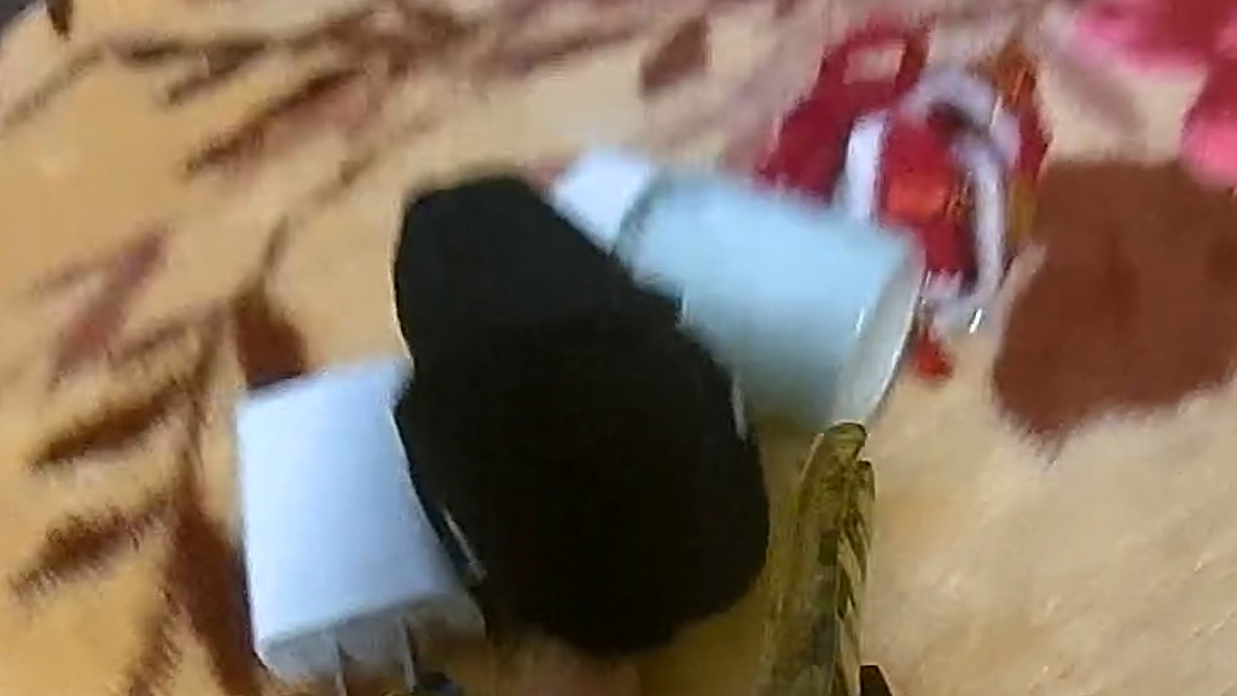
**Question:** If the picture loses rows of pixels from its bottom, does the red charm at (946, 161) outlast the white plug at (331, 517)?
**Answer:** Yes

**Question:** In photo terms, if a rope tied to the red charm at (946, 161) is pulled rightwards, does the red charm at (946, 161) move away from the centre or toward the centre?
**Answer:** Away from the centre

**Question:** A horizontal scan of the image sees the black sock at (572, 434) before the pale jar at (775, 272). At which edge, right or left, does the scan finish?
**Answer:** Right

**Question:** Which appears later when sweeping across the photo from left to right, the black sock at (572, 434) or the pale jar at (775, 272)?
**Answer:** The pale jar

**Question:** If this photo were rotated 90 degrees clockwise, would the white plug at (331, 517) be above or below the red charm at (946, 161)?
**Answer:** Above

